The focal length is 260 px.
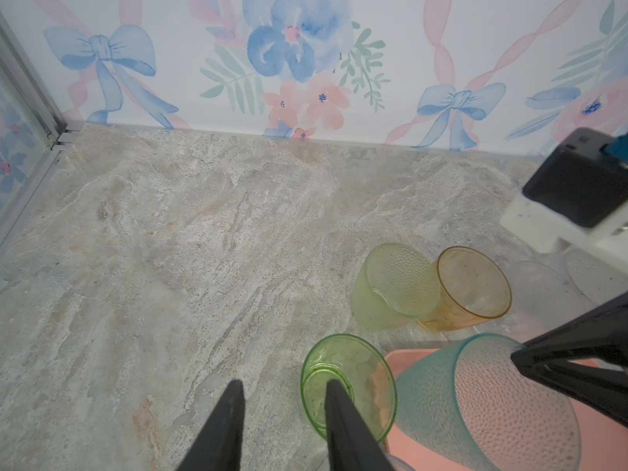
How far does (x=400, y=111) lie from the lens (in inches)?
19.49

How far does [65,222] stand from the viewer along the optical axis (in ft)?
1.001

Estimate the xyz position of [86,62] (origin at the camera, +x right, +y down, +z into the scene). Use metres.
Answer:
(-0.338, -0.241, 0.365)

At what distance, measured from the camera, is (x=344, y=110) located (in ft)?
1.568

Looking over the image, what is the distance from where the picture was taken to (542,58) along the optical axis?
0.457m

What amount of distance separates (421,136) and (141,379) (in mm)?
570

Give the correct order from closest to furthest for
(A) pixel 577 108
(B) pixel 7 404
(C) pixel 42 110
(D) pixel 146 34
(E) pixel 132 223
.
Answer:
1. (B) pixel 7 404
2. (E) pixel 132 223
3. (D) pixel 146 34
4. (C) pixel 42 110
5. (A) pixel 577 108

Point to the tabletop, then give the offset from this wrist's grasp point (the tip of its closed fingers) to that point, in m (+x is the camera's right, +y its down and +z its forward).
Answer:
(161,265), offset (-0.174, -0.019, 0.209)

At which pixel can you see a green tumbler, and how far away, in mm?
[348,375], 269 mm

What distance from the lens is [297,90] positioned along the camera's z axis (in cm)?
44.0

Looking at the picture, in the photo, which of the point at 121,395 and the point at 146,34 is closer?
the point at 121,395

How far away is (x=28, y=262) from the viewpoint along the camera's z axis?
27.1cm

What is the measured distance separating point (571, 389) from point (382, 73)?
1.390 ft

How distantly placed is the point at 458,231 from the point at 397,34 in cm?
28.4

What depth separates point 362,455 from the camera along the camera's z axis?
6.1 cm

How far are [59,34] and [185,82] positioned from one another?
6.47 inches

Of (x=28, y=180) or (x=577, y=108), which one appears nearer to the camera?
(x=28, y=180)

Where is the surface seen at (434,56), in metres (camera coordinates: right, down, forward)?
(0.181, -0.255, 0.432)

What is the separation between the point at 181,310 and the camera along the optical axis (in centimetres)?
27.9
